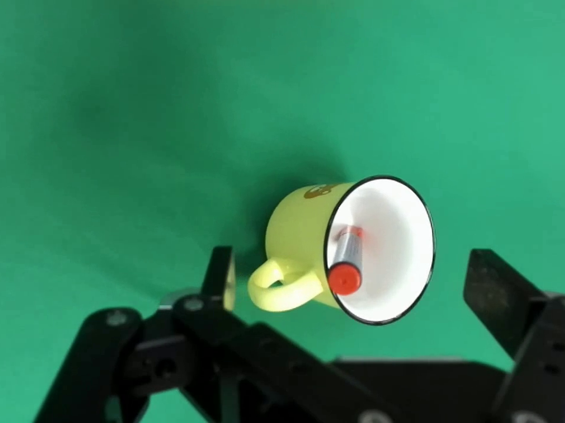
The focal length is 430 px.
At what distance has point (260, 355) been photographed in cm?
8.8

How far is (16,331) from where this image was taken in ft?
0.797

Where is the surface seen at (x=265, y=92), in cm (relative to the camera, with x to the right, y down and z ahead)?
(-1.3, -8.9, 32.3)

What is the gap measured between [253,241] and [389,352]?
181mm

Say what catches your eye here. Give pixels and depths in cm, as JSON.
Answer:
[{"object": "marker", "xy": [349, 259], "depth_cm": 24.9}]

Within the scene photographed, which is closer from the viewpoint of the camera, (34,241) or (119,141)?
(34,241)

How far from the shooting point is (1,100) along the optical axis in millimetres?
235

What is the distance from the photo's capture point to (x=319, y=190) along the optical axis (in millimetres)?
298

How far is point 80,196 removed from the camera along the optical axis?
258 mm

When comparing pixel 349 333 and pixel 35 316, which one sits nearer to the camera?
pixel 35 316

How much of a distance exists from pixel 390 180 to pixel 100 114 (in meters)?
0.188

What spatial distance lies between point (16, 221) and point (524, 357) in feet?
0.826

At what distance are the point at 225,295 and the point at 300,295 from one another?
0.441 ft

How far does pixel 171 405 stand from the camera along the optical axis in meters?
0.292

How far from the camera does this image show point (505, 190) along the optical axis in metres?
0.487

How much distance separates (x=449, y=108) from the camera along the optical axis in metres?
0.432

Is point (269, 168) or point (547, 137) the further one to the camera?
point (547, 137)

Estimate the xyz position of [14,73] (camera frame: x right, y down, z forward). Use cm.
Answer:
(-14.9, -7.7, 23.7)
